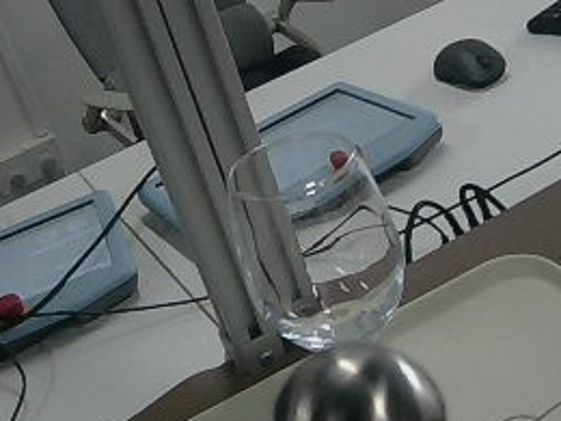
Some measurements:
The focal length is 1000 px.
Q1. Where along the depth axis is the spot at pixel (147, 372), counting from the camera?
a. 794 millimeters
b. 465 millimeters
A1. a

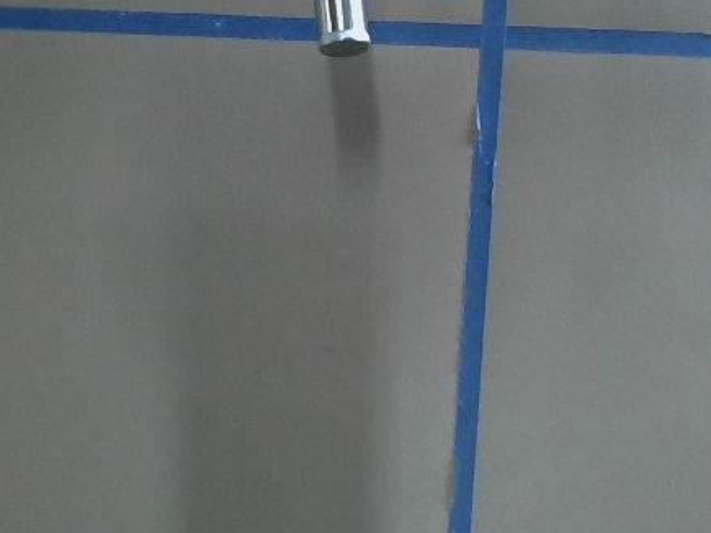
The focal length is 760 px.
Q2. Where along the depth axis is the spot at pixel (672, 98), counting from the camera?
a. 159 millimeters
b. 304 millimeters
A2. b

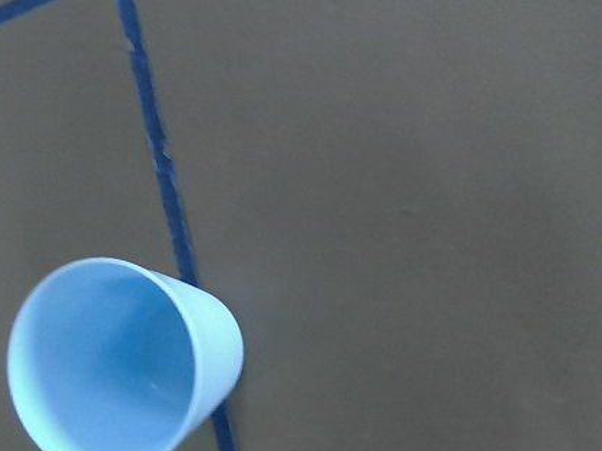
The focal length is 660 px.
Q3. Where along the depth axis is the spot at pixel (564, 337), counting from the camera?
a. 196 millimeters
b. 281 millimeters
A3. b

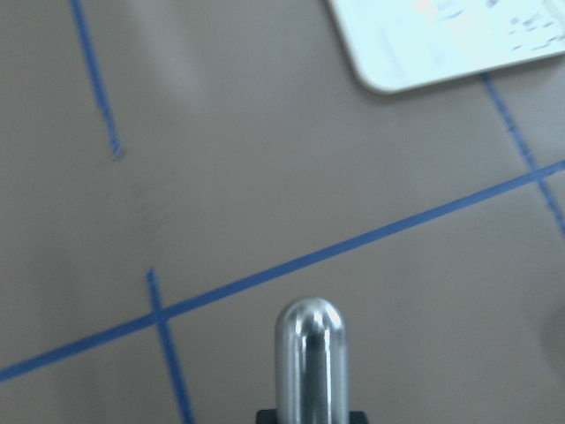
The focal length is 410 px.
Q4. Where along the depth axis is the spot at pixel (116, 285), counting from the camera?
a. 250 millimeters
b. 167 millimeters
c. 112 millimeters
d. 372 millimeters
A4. d

